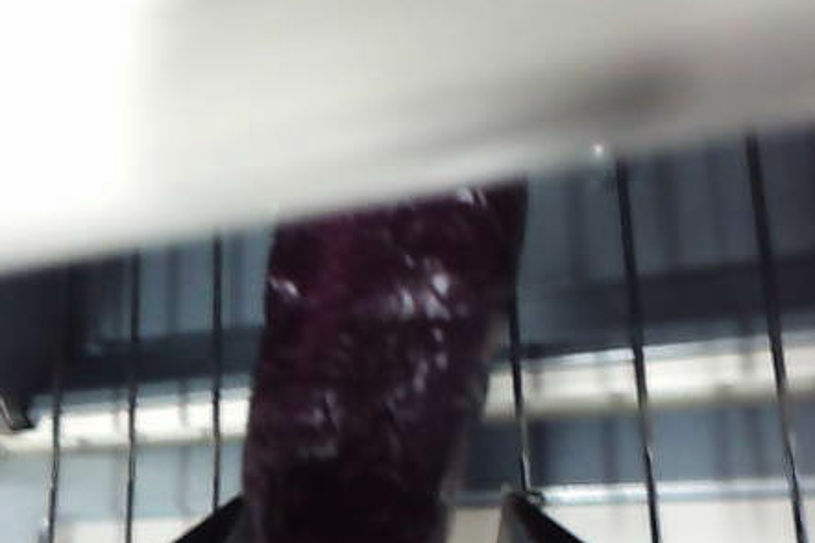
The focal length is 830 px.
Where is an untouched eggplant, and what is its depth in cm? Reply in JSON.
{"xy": [387, 298], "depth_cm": 12.0}
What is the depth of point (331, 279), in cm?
12.1
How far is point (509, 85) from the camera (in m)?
0.086
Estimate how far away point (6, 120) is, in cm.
9.2
